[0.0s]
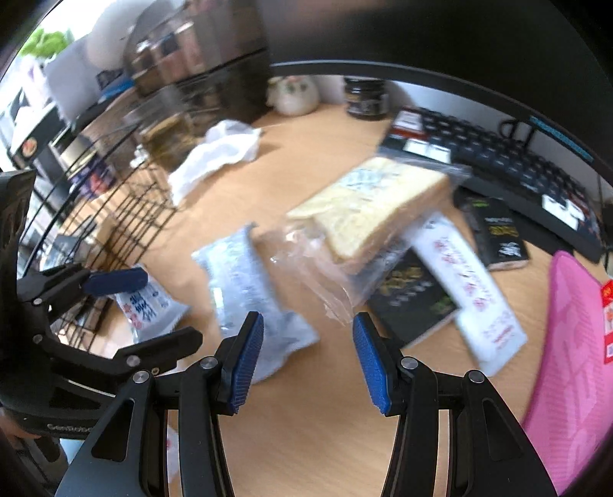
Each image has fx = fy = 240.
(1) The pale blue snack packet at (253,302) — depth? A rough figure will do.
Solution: approx. 14cm
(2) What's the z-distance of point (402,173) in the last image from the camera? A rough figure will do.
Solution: approx. 17cm
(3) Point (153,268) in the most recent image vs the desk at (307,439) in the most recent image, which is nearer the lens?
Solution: the desk at (307,439) in the most recent image
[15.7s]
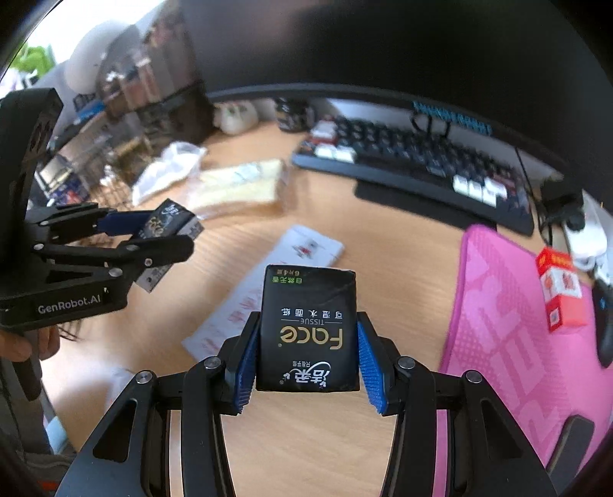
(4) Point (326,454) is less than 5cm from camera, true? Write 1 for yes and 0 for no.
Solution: 0
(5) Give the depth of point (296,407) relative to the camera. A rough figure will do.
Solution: approx. 14cm
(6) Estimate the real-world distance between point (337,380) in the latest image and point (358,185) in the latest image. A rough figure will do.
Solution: approx. 21cm
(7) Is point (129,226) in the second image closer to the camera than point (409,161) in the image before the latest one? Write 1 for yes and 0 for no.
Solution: 1
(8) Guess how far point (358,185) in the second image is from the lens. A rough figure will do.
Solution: approx. 25cm
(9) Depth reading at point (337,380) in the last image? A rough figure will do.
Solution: approx. 9cm
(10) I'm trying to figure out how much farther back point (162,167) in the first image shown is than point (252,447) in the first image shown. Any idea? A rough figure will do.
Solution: approx. 18cm
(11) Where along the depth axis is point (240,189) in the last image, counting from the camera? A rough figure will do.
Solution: approx. 24cm
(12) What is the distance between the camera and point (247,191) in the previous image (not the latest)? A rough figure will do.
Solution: approx. 24cm
